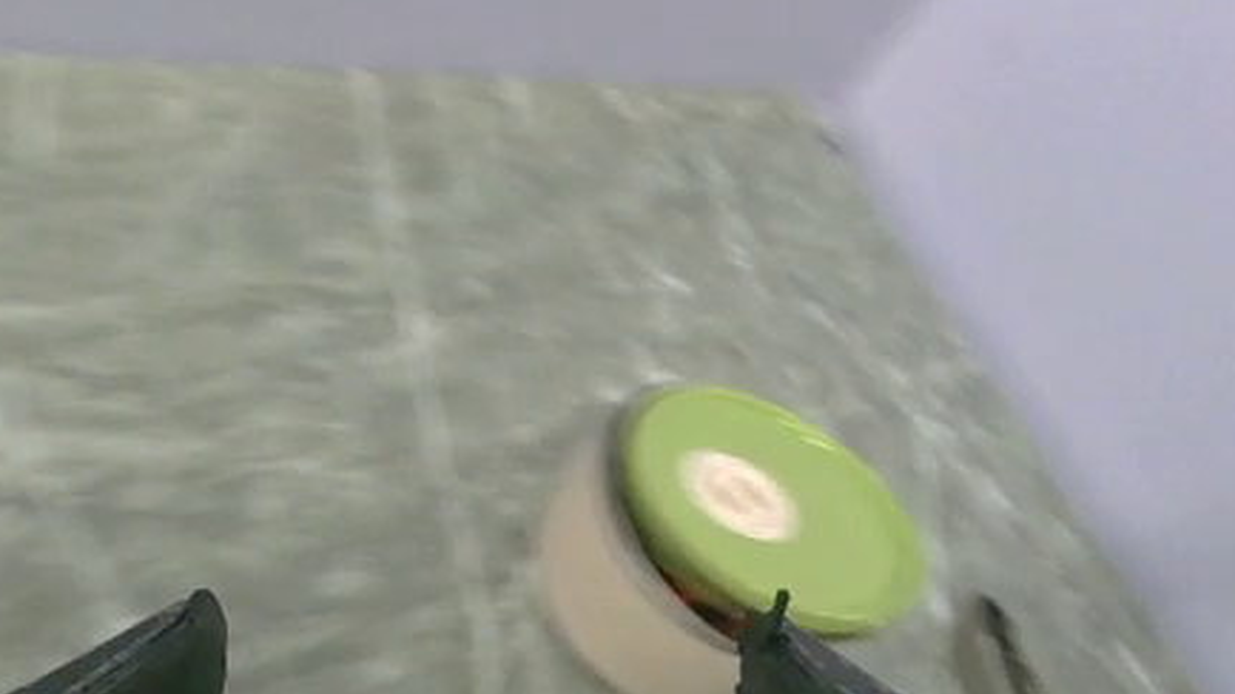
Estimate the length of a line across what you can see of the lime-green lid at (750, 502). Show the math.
Actual size ≈ 11.7 cm
Edges: (624, 443), (920, 582)
Size in pixels = √((920 − 624)² + (582 − 443)²) = 327 px
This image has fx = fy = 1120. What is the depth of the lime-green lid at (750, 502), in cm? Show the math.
Distance = focal length × actual size / size in pixels = 1120 × 11.7 / 327 = 40.1 cm
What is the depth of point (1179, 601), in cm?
64.0
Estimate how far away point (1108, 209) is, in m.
0.641
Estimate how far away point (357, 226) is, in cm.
48.4
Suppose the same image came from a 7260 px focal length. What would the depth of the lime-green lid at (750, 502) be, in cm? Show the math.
Distance = focal length × actual size / size in pixels = 7260 × 11.7 / 327 = 259.8 cm
